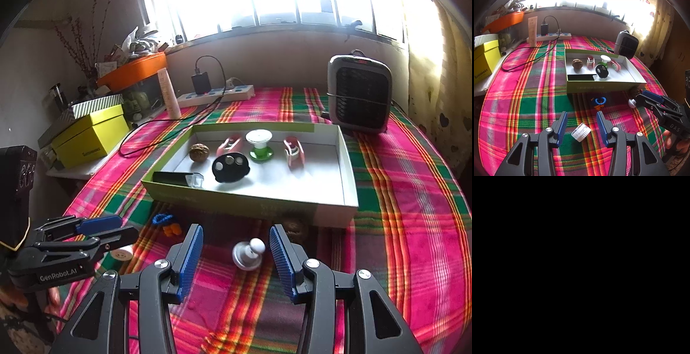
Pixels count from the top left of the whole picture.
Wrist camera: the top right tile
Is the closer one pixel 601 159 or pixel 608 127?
pixel 608 127

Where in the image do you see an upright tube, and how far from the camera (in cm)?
[532, 31], 23.1 cm

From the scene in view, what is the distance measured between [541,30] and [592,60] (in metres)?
0.351

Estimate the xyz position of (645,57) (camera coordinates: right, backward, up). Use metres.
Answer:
(0.674, -0.631, 0.363)

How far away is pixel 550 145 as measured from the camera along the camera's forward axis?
62 millimetres

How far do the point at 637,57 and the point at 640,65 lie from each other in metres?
0.444

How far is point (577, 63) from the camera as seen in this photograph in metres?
0.211

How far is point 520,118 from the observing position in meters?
0.121

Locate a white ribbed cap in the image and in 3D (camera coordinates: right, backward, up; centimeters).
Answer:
[581, 132], at (-0.2, -10.7, -5.6)

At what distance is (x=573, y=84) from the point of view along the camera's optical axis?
153 mm

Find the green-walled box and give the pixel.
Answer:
(602, 87)

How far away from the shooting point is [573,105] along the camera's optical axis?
16.0cm

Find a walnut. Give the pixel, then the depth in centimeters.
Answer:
[577, 63], 21.1 centimeters

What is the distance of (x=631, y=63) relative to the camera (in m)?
0.262

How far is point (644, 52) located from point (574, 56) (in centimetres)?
79.4

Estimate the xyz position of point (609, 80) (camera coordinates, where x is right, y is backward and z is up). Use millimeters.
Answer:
(78, -225, 33)

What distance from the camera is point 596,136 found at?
12.9cm

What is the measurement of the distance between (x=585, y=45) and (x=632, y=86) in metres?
0.293

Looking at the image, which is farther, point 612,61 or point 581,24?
point 581,24

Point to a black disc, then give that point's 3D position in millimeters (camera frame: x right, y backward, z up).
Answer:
(601,71), at (53, -212, 55)

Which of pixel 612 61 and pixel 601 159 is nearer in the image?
pixel 601 159

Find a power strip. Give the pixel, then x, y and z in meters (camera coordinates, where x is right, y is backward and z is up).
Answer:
[553, 36], at (-0.148, -0.352, 0.291)

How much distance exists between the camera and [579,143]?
0.118m
